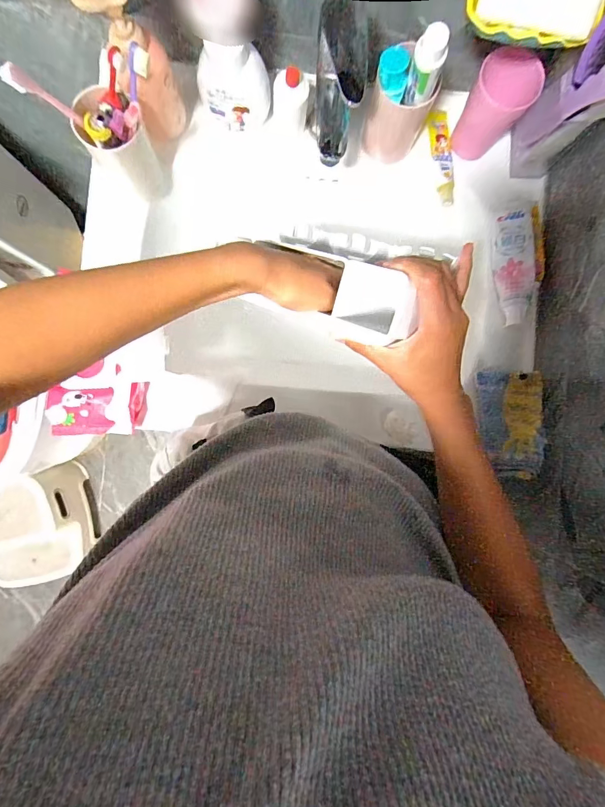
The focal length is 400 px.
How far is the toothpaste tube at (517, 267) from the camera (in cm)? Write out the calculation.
Edge pixels: (510, 211), (517, 323)
Actual span ≈ 14.9 cm
Apparent span = √((517 - 510)² + (323 - 211)²) = 112 px
Distance from the camera = focal length · actual span / apparent span = 400 · 14.9 / 112 = 53.2 cm
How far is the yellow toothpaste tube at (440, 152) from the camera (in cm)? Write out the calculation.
Edge pixels: (435, 110), (449, 206)
Actual span ≈ 13.2 cm
Apparent span = √((449 - 435)² + (206 - 110)²) = 97 px
Distance from the camera = focal length · actual span / apparent span = 400 · 13.2 / 97 = 54.4 cm
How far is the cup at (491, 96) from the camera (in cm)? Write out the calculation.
Edge pixels: (522, 48), (473, 160)
Actual span ≈ 14.9 cm
Apparent span = √((522 - 473)² + (160 - 48)²) = 122 px
Distance from the camera = focal length · actual span / apparent span = 400 · 14.9 / 122 = 48.9 cm
